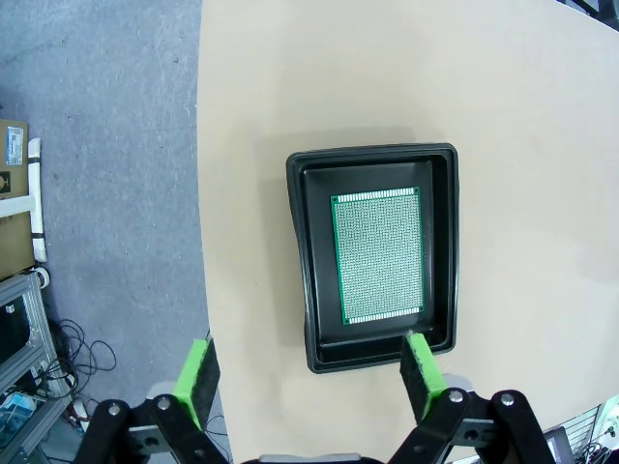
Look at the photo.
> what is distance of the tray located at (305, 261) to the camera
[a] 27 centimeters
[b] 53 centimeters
[a]
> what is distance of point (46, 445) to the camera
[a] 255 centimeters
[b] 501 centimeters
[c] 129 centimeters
[c]
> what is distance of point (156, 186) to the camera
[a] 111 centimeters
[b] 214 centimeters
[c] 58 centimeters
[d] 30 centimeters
[a]
